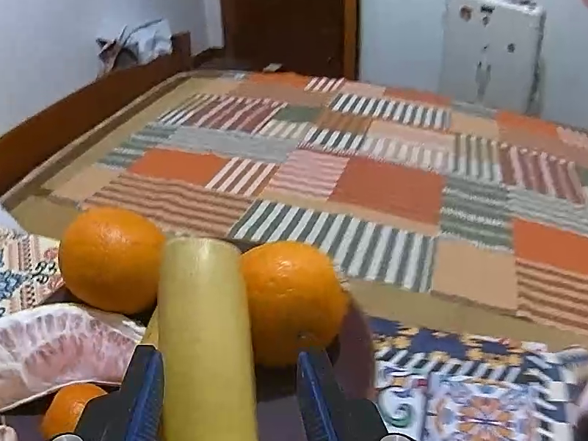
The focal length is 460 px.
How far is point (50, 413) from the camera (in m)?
0.178
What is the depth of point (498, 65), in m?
1.282
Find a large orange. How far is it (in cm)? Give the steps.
Position in the image: (111, 252)
Edge pixels: (103, 310), (116, 208)
Size in pixels = √((116 - 103)² + (310 - 208)²) = 103 px
Actual size ≈ 5.6 cm
Depth = focal length × actual size / size in pixels = 460 × 5.6 / 103 = 25.0 cm
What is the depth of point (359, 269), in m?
0.577
